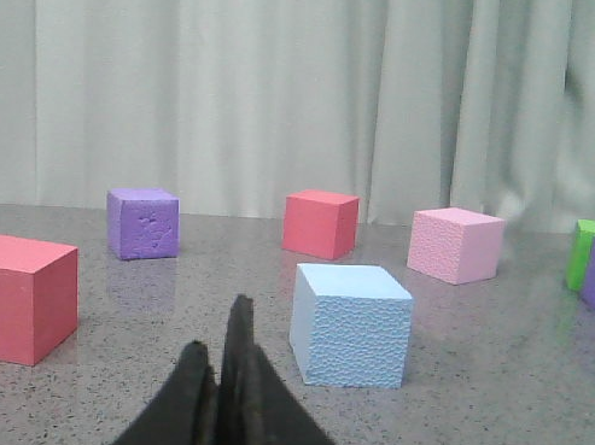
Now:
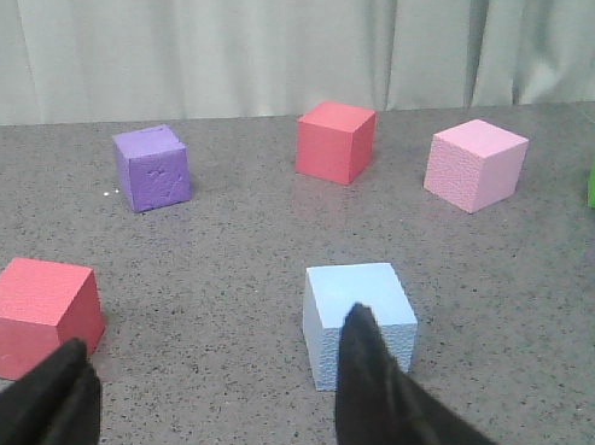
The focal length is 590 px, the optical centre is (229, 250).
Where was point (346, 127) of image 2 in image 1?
[333, 201]
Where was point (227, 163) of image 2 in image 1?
[215, 239]
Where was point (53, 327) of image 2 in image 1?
[30, 275]
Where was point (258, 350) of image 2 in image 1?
hidden
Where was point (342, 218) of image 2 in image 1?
hidden
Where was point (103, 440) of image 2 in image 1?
[63, 404]
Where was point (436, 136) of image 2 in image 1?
[417, 213]
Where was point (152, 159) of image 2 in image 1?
[146, 205]
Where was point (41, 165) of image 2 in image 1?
[31, 227]
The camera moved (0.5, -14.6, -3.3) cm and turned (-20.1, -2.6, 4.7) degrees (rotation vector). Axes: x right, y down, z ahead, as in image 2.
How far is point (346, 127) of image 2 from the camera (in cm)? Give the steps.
In image 1: (333, 201)
Lens distortion: small
Corrected for the turn = (333, 201) rotated by (20.1, 2.6, -4.7) degrees = (359, -36)
Parallax in y = -36 − 127 = -163 px
Pixels from centre = -36 − 250 = -286 px
Depth = (focal length × move down − pixels from centre × move ahead) ÷ parallax = (590 × (-14.6) − (-286) × (-3.3)) ÷ (-163) = (-8614 − 943.8) ÷ (-163) = -9557.8 ÷ (-163) = 58.6 cm
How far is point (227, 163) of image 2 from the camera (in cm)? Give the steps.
In image 1: (215, 239)
Lens distortion: small
Corrected for the turn = (215, 239) rotated by (20.1, 2.6, -4.7) degrees = (232, 22)
Parallax in y = 22 − 163 = -141 px
Pixels from centre = 22 − 250 = -228 px
Depth = (focal length × move down − pixels from centre × move ahead) ÷ parallax = (590 × (-14.6) − (-228) × (-3.3)) ÷ (-141) = (-8614 − 752.4) ÷ (-141) = -9366.4 ÷ (-141) = 66.4 cm
